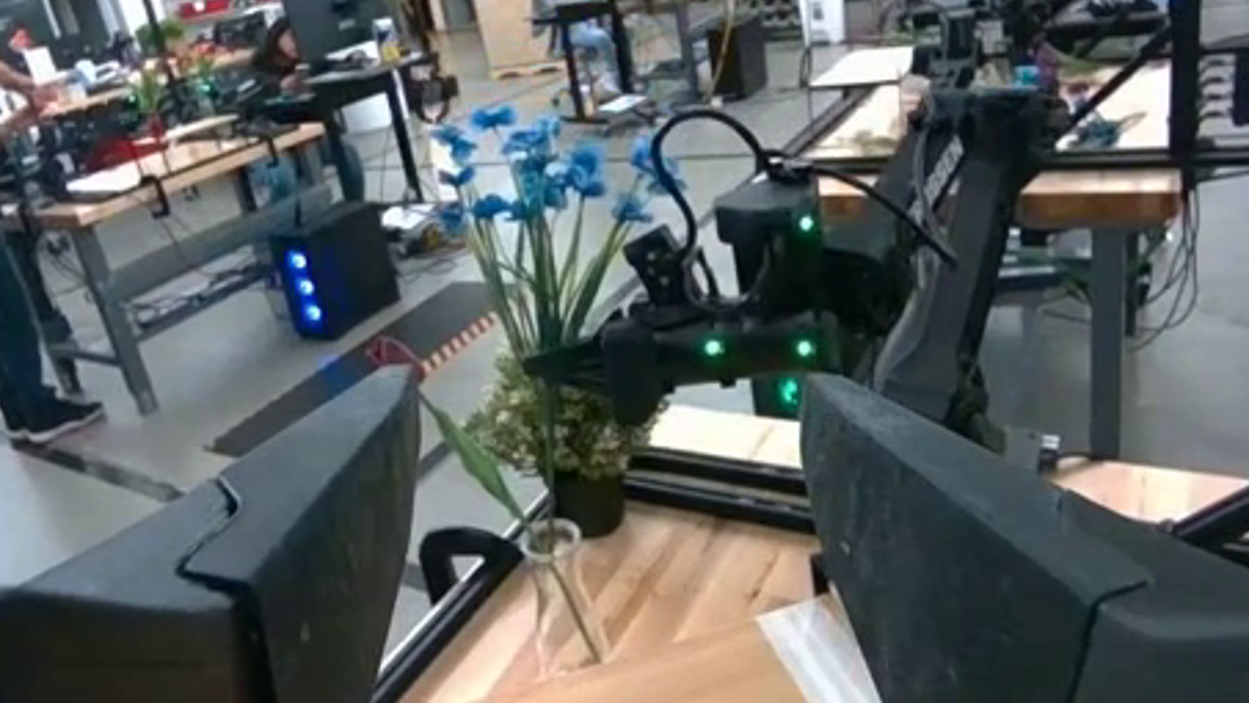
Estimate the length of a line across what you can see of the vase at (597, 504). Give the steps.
True size ≈ 7.1 cm
Edges: (555, 504), (624, 504)
Size in the image = 624 - 555 = 69 px
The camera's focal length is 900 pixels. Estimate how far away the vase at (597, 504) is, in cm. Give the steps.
Depth = focal length × true size / size in the image = 900 × 7.1 / 69 = 92.6 cm
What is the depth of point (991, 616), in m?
0.07
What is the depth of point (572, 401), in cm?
82.2
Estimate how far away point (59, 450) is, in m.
3.36
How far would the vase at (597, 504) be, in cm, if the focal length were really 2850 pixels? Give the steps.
Depth = focal length × true size / size in the image = 2850 × 7.1 / 69 = 293.3 cm
